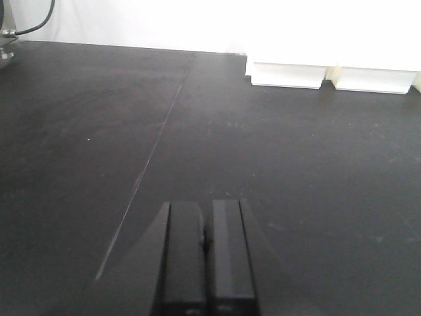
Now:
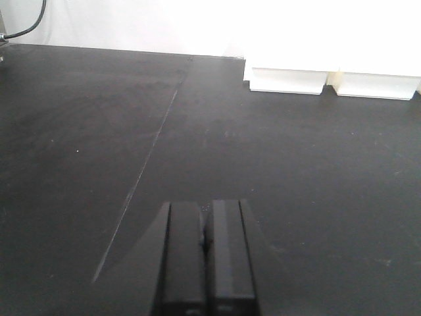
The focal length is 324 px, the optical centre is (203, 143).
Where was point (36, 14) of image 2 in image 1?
[45, 11]
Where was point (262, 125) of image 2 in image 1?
[263, 117]
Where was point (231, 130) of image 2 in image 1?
[234, 121]
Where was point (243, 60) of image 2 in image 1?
[245, 56]
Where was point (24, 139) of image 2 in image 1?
[38, 128]
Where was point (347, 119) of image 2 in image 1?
[345, 111]
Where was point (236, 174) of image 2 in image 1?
[238, 160]
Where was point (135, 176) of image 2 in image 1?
[143, 162]
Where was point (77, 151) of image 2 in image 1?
[88, 139]
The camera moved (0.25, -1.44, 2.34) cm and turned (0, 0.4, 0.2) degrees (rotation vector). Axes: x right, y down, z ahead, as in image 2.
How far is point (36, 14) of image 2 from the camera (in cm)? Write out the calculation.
Match in image 1: (45, 11)
Lens distortion: small
Corrected for the turn = (45, 11) rotated by (0, -0.4, -0.2) degrees = (42, 11)
Shift in x = 42 − 36 = 6 px, too small to triangulate
Depth ≈ 78.4 cm
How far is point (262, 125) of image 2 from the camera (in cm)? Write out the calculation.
Match in image 1: (263, 117)
Lens distortion: small
Corrected for the turn = (263, 117) rotated by (0, -0.4, -0.2) degrees = (261, 117)
Shift in y = 117 − 125 = -8 px, too small to triangulate
Depth ≈ 49.5 cm
